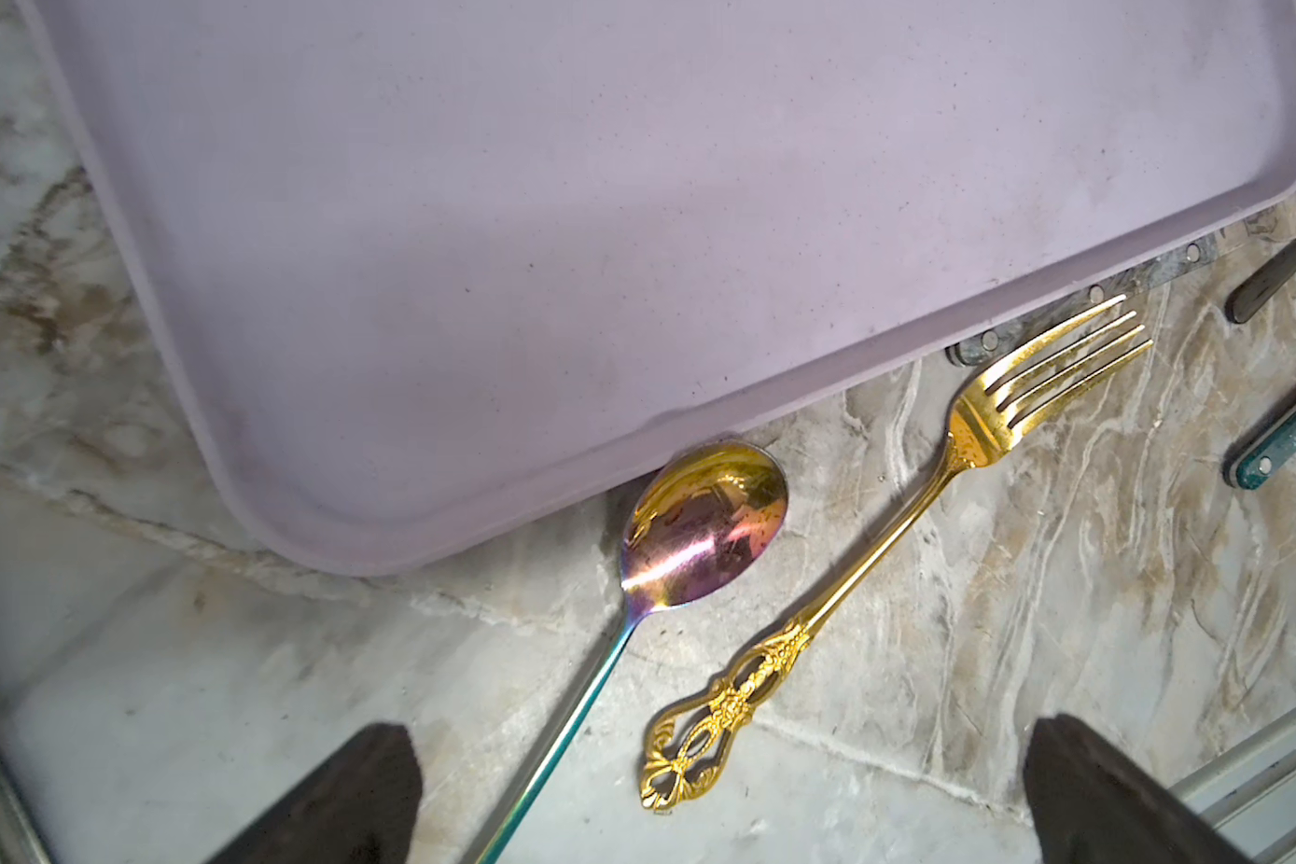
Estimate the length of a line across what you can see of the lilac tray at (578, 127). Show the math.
True span ≈ 37.3 cm
Edge pixels: (99, 194), (1283, 194)
Apparent span = 1283 - 99 = 1184 px
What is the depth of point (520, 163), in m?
0.17
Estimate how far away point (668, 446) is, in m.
0.18
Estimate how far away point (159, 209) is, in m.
0.14
